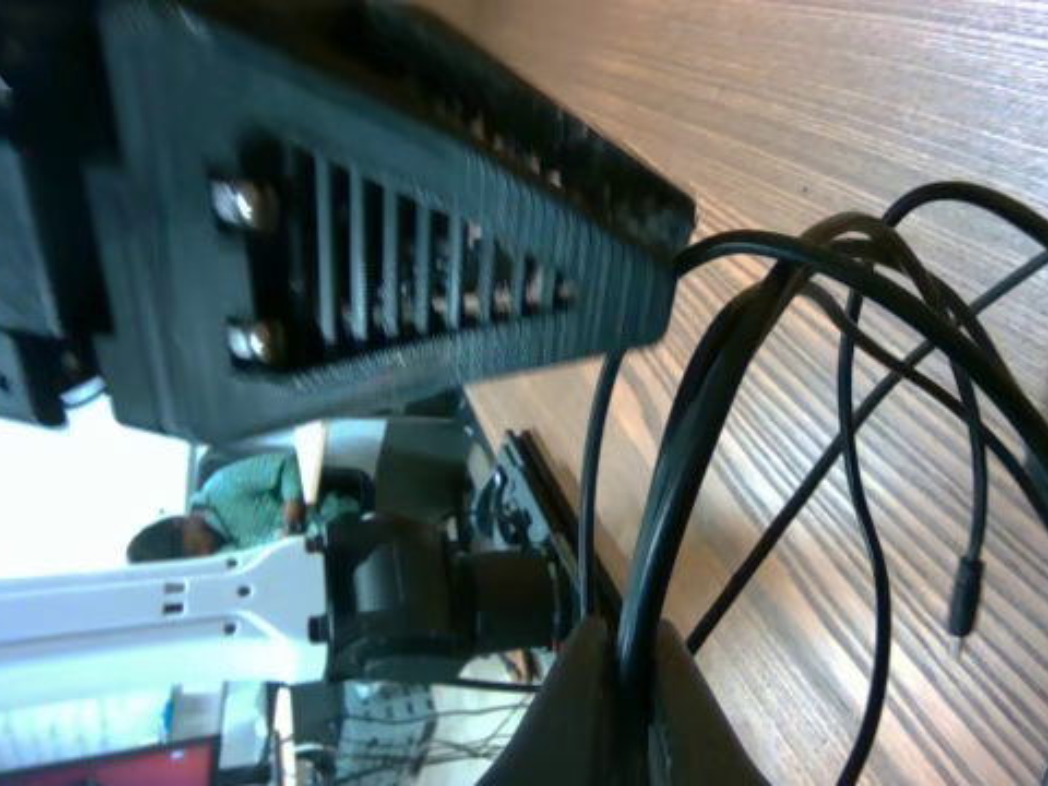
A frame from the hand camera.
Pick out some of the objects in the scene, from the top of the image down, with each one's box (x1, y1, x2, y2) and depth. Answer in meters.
1. green cloth: [188, 452, 358, 550], 2.411 m
2. black cable connector: [948, 557, 985, 657], 0.240 m

